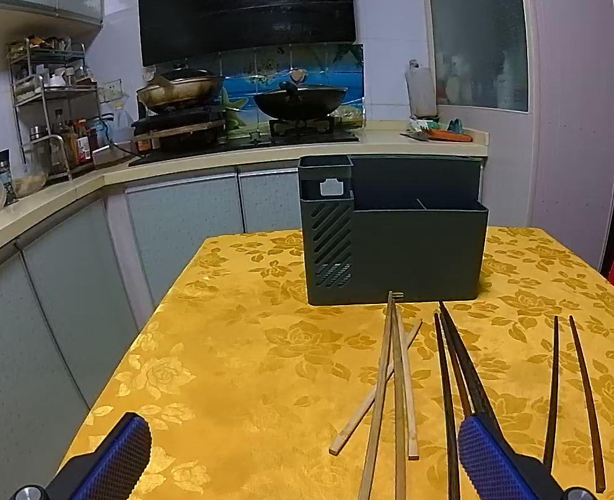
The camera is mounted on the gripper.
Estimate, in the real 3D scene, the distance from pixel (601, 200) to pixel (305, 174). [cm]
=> 94.1
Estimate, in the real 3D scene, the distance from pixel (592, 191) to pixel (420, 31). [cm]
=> 101.0
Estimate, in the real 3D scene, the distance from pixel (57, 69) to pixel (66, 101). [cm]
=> 17.5
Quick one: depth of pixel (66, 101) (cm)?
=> 128.9
